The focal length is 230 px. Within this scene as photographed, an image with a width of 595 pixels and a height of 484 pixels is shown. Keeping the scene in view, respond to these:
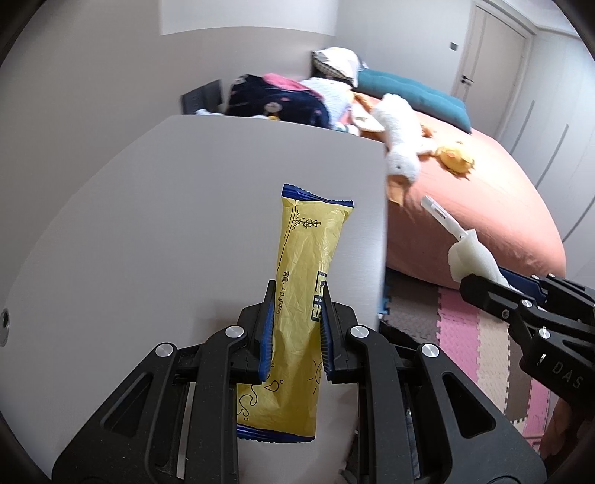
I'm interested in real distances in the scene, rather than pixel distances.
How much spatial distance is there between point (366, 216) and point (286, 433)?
229 mm

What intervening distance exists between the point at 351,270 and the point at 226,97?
704 mm

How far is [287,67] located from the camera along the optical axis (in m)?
1.005

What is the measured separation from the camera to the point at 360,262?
0.705ft

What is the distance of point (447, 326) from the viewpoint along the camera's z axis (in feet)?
2.912

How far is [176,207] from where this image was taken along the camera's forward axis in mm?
246

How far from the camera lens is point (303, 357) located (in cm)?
8.9

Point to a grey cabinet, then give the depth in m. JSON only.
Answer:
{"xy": [186, 186], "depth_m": 0.271}

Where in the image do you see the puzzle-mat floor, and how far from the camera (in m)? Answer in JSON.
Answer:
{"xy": [465, 327], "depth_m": 0.877}

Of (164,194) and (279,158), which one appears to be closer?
(164,194)

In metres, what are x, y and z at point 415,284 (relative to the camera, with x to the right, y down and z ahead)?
(0.591, 0.238, 1.039)

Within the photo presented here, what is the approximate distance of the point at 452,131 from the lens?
4.312 feet

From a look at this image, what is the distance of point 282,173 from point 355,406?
272 millimetres

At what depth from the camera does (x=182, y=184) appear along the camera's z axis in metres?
0.273

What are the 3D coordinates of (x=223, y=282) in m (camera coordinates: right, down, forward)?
(-0.066, 0.039, 0.191)

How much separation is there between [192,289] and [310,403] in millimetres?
145

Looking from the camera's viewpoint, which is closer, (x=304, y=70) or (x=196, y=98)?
(x=196, y=98)

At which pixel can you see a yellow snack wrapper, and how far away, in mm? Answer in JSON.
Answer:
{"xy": [303, 298], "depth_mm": 100}

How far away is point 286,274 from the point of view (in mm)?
107

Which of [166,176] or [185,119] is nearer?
[166,176]
